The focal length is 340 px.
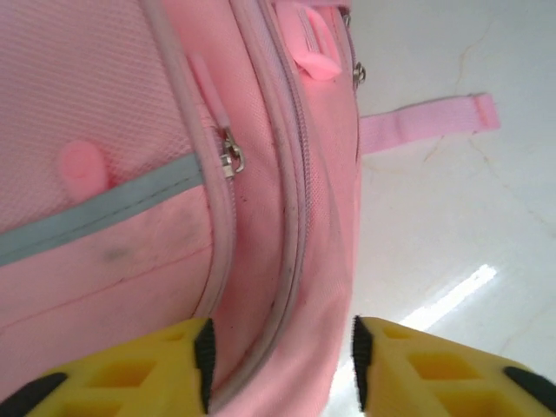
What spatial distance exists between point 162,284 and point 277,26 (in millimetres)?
100

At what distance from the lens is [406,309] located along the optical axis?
22.6cm

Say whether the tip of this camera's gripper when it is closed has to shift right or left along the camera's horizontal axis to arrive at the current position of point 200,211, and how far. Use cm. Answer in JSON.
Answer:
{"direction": "left", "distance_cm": 2.4}

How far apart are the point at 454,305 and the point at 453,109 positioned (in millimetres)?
136

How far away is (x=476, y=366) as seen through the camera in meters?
0.064

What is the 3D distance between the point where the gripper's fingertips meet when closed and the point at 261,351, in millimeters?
22

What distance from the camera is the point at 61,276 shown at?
9.8 cm

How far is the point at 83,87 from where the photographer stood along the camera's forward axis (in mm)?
102

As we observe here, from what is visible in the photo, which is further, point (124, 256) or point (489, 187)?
point (489, 187)

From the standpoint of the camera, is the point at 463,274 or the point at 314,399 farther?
the point at 463,274

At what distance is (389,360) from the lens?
0.222 feet

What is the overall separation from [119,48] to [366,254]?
183mm

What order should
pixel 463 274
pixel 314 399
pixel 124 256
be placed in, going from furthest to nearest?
pixel 463 274, pixel 314 399, pixel 124 256

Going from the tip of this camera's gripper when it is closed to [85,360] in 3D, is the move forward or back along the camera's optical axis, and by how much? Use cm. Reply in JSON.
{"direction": "back", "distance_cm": 2.6}

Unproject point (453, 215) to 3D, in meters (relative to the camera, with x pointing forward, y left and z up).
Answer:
(0.233, -0.120, -0.005)

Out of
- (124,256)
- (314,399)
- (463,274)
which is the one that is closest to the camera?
(124,256)

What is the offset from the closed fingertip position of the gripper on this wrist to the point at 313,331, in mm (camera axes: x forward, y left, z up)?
(32, -11, -11)

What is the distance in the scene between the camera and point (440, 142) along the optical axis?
0.238 m

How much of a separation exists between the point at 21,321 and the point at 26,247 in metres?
0.022

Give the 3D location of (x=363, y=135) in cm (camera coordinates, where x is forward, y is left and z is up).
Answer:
(23.5, -5.9, 5.0)

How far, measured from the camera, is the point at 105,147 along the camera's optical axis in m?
0.101

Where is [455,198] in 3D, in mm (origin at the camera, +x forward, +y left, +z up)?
(234, -122, 7)

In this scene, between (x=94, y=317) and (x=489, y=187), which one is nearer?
(x=94, y=317)

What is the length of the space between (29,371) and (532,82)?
12.84 inches

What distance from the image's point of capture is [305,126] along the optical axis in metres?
0.123

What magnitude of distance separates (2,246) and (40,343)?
3.0 cm

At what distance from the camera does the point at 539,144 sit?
0.790 feet
